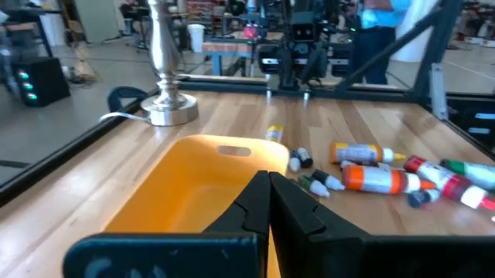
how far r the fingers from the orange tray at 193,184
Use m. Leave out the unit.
0.261
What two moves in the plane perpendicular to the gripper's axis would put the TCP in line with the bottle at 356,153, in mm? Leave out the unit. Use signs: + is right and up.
162, -100
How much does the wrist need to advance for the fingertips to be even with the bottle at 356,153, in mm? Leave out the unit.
275
